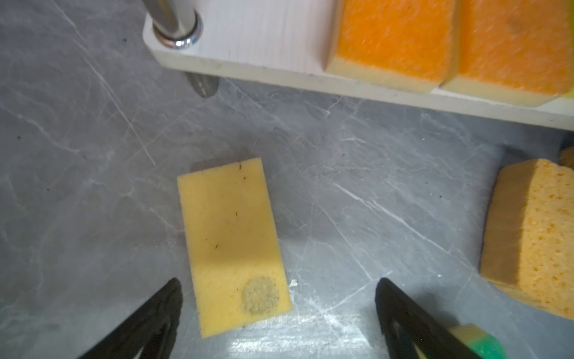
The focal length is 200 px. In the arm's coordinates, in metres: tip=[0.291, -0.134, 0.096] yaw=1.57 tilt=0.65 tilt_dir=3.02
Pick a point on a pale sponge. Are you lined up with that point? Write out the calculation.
Pale sponge: at (238, 272)
Spot straight below the gripper: (270, 261)
Gap right in the picture ≈ -0.025 m
Gap up in the picture ≈ -0.007 m
Picture right, in the arm's axes = (cos(yaw), sin(yaw)) = (cos(1.57), sin(1.57)) = (0.001, 1.000)
Picture up, in the arm's axes = (-sin(yaw), cos(yaw)) = (-1.000, 0.001)
Move = gap right · picture right + gap up · picture up = -0.025 · (0.001, 1.000) + (-0.007) · (-1.000, 0.001) = (0.007, -0.025) m
Target = tip + move = (0.291, -0.134) + (0.007, -0.025) = (0.298, -0.159) m
Distance to move = √(0.007² + (-0.025)²) = 0.026 m
Lined up (within 0.02 m)? 0.026 ≥ 0.02, so no
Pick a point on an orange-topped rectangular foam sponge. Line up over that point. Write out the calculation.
Orange-topped rectangular foam sponge: at (391, 45)
Spot straight below the gripper: (270, 261)
Gap right in the picture ≈ 0.067 m
Gap up in the picture ≈ 0.124 m
Picture right, in the arm's axes = (cos(yaw), sin(yaw)) = (cos(1.57), sin(1.57)) = (0.001, 1.000)
Picture up, in the arm's axes = (-sin(yaw), cos(yaw)) = (-1.000, 0.001)
Move = gap right · picture right + gap up · picture up = 0.067 · (0.001, 1.000) + 0.124 · (-1.000, 0.001) = (-0.124, 0.067) m
Target = tip + move = (0.291, -0.134) + (-0.124, 0.067) = (0.167, -0.067) m
Distance to move = √((-0.124)² + 0.067²) = 0.141 m
Lined up before moving (within 0.02 m)? 0.141 ≥ 0.02, so no
